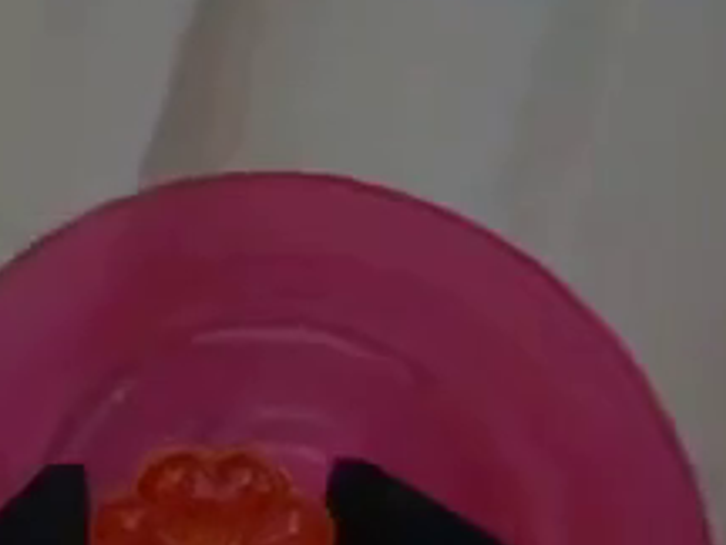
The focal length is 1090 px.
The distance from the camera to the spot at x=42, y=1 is 21 cm.
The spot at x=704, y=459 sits 20 cm from the camera.
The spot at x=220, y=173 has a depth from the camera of 20 cm.
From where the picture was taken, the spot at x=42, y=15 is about 21 cm away.
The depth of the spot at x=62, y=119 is 21 cm.
